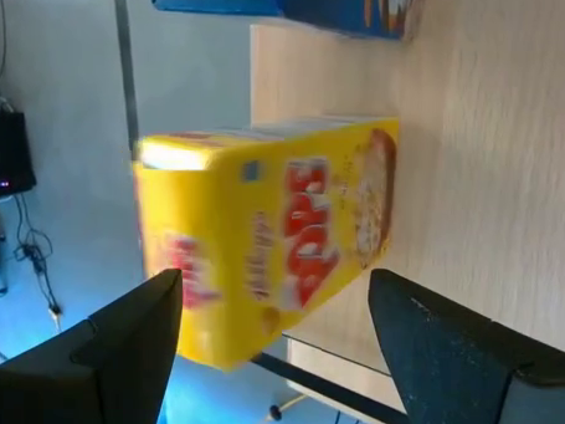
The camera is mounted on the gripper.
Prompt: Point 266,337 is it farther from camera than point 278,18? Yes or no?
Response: Yes.

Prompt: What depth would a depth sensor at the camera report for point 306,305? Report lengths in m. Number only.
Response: 0.155

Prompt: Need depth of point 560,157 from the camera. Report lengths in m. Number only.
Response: 0.172

